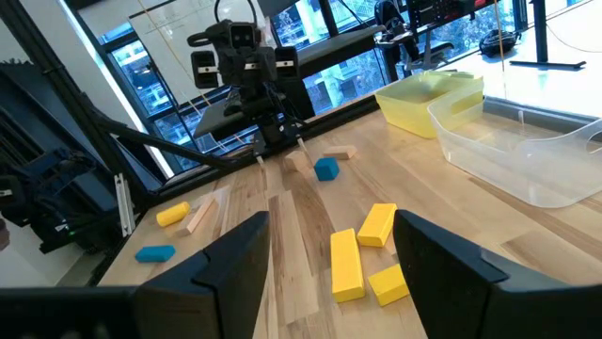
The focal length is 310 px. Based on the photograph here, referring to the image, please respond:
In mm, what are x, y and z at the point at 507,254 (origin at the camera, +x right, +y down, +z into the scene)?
(180, 76, 271)

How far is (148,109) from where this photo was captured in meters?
3.411

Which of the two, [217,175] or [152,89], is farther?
[152,89]

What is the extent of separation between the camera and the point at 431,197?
0.385 meters

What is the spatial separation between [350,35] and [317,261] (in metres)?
1.086

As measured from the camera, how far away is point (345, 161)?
567mm

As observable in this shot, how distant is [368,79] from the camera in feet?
10.978

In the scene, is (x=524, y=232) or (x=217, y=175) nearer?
(x=524, y=232)

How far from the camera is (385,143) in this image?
0.573 m

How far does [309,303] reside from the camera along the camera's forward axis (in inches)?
12.06

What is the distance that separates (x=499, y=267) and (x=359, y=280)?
9.46 inches

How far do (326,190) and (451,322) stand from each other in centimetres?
42.7

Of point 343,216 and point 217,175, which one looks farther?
point 217,175

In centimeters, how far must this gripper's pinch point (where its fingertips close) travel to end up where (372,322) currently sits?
19.7

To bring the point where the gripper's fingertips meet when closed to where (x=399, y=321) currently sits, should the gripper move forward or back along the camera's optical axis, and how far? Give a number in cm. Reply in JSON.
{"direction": "forward", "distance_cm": 14.5}

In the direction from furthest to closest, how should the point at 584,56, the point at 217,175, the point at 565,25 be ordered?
the point at 565,25
the point at 584,56
the point at 217,175

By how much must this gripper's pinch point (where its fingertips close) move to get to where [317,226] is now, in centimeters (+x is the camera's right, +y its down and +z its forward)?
(0.4, 5.9, 31.1)

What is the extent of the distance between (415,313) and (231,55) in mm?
467

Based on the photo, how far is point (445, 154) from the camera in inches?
17.39

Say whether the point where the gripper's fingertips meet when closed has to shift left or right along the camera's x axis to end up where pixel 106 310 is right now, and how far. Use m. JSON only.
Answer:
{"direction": "left", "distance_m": 0.034}

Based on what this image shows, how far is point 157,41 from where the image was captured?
2.973m

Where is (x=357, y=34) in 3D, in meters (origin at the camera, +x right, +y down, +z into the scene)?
(0.194, -0.515, 1.155)

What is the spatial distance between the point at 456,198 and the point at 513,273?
33.3cm

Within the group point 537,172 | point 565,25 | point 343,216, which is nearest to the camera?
point 537,172

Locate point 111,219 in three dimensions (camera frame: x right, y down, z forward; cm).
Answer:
(-49.1, 12.5, 76.1)

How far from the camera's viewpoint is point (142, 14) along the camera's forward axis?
2.863 metres

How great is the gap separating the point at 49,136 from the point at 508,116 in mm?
3033
